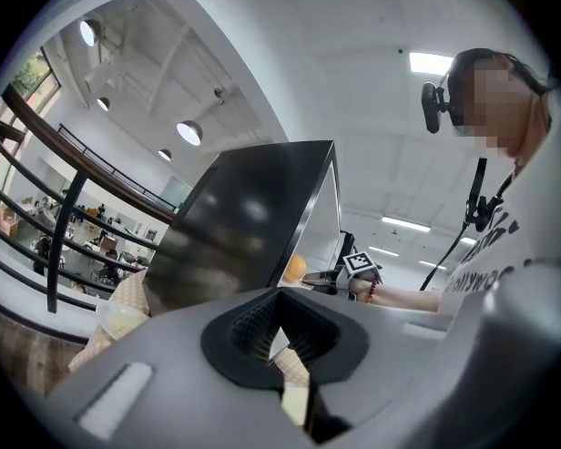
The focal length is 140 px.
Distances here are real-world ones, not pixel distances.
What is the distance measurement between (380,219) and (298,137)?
4.222m

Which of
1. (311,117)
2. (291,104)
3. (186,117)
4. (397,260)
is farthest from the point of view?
(397,260)

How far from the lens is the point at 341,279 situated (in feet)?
0.942

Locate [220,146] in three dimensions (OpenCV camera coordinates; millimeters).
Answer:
(-1769, -2311, 3550)

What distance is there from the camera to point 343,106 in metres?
1.879

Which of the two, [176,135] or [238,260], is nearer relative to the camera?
[238,260]

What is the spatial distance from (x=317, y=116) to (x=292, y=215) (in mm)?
2353

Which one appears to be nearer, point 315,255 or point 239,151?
point 239,151

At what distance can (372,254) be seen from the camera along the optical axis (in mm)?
5748

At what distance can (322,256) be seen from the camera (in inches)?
19.83

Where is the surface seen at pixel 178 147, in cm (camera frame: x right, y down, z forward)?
(-364.8, -275.9, 387.9)

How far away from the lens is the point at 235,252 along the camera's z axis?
177 mm

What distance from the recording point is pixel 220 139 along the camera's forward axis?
3299 mm

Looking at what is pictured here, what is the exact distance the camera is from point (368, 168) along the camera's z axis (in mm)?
2815

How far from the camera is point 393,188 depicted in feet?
9.413

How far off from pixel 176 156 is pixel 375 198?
23.440 ft

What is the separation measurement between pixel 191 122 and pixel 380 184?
4350 millimetres

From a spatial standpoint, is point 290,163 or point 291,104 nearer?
point 290,163

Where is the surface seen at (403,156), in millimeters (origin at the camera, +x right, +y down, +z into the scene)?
(2542, -1406, 2068)

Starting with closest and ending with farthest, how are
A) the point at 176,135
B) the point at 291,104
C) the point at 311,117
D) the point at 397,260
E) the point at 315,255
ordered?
the point at 315,255, the point at 291,104, the point at 311,117, the point at 176,135, the point at 397,260

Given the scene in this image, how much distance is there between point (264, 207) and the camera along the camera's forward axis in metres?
0.192

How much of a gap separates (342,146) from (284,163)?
127.57 inches

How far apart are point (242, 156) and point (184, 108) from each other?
4304 mm
